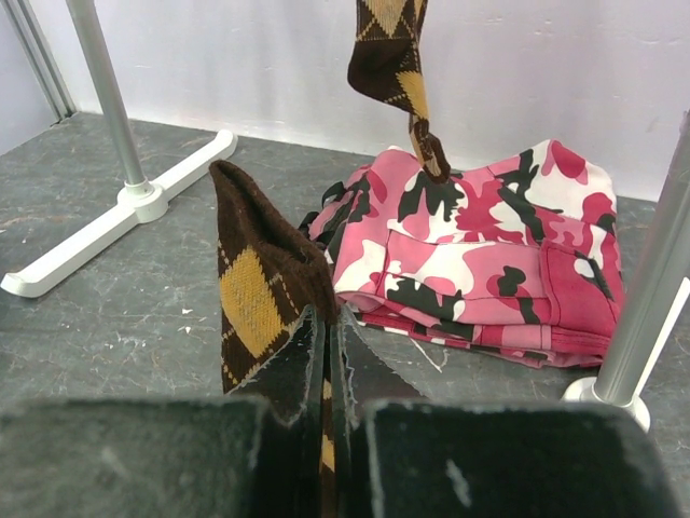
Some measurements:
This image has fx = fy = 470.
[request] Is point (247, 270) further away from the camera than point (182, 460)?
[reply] Yes
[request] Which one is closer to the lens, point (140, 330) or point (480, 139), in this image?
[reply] That would be point (140, 330).
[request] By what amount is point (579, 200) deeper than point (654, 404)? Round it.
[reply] About 14 cm further away.
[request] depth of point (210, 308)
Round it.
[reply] The depth is 47 cm.
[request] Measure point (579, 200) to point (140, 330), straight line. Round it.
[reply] Around 48 cm.
